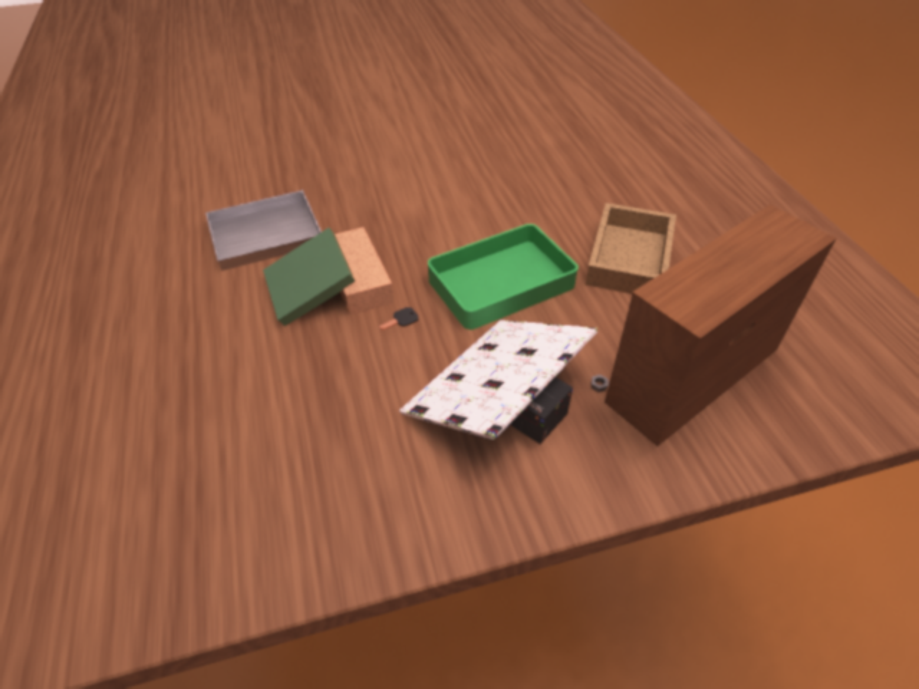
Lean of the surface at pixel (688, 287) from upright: 90 degrees
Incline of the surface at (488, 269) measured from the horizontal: 0 degrees
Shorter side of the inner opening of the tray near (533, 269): 9.9 cm
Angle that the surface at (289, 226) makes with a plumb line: 90 degrees
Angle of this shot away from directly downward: 43 degrees
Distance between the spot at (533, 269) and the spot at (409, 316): 16.9 cm
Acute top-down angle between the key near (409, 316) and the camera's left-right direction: 32 degrees
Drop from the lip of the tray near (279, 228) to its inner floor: 1.5 cm
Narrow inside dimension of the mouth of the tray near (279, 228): 10.4 cm
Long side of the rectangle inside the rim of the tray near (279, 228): 12.7 cm
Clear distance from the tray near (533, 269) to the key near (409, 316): 3.7 cm
